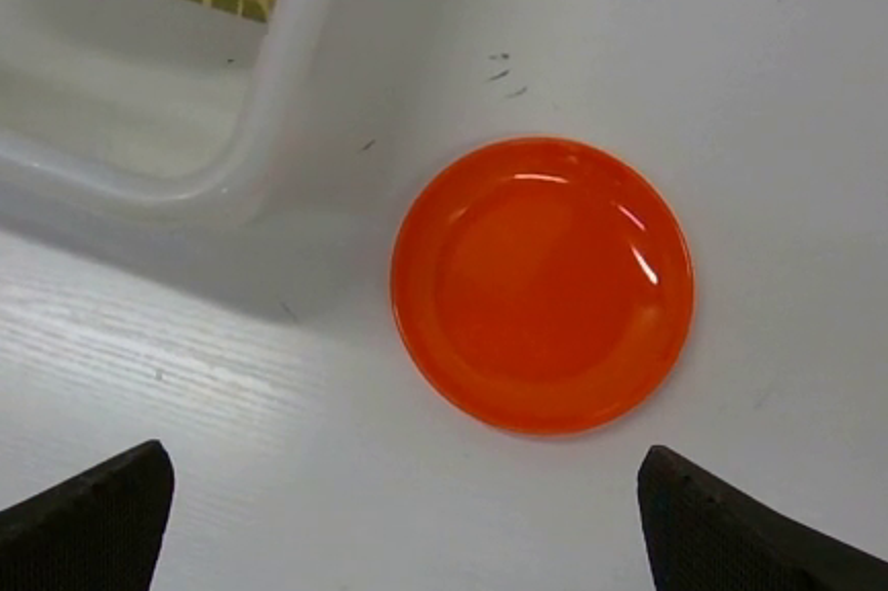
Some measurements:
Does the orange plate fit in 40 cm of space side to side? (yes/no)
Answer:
yes
